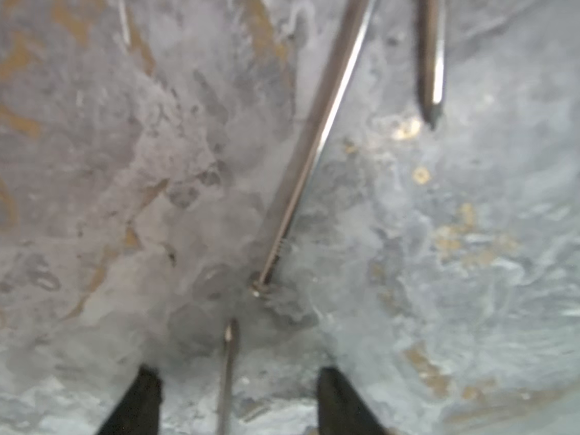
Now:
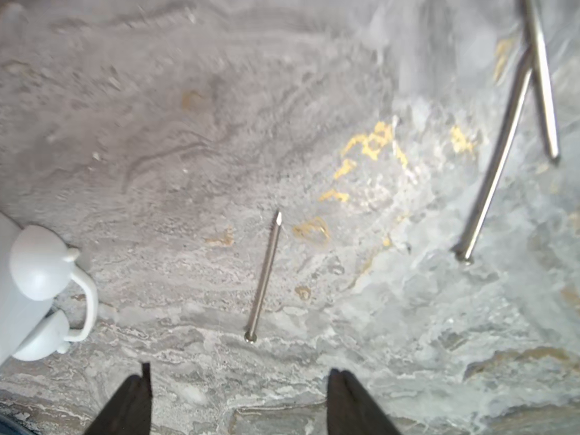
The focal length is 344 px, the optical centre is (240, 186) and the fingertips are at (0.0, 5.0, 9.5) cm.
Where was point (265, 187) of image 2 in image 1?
out of view
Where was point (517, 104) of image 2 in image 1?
out of view
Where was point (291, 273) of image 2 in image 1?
out of view
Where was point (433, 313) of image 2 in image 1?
[218, 368]
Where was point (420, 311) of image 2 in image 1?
[198, 362]
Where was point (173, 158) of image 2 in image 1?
out of view
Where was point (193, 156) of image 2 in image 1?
out of view
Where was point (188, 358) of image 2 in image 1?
out of view
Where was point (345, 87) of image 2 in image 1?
out of view
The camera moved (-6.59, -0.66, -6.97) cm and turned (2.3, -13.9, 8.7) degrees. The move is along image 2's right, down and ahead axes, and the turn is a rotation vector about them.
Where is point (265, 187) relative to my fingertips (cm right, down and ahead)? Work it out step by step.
Match in image 1: out of view, so can't triangulate
Estimated depth ≈ 14.6 cm
Right of the camera = (x − centre x) × depth / focal length = (265 − 240) × 14.6 / 344 = 1.1 cm
Down from the camera = (y − centre y) × depth / focal length = (187 − 186) × 14.6 / 344 = 0.0 cm
From the fingertips = (right, down, depth) − fingertips = (1.1, 0.0, 14.6) − (0.0, 5.0, 9.5) = (1.1, -5.0, 5.1) cm
Between the fingers? no
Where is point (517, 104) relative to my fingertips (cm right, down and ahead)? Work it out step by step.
Match in image 1: out of view, so can't triangulate
Estimated depth ≈ 11.4 cm
Right of the camera = (x − centre x) × depth / focal length = (517 − 240) × 11.4 / 344 = 9.2 cm
Down from the camera = (y − centre y) × depth / focal length = (104 − 186) × 11.4 / 344 = -2.7 cm
From the fingertips = (right, down, depth) − fingertips = (9.2, -2.7, 11.4) − (0.0, 5.0, 9.5) = (9.2, -7.7, 1.9) cm
Between the fingers? no
